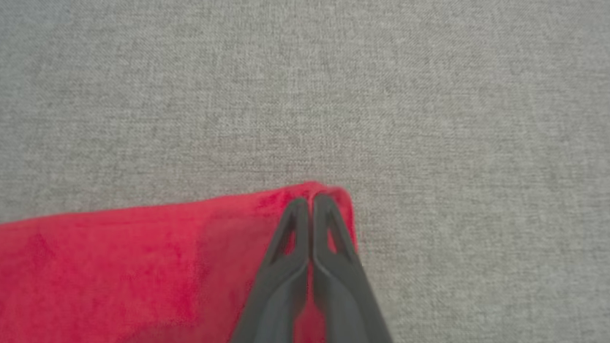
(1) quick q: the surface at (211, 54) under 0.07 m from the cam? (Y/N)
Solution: N
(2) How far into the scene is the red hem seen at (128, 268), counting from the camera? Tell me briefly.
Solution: Approximately 0.102 m.
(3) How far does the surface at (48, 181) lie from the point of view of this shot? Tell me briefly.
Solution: The camera is 0.112 m from the surface at (48, 181).
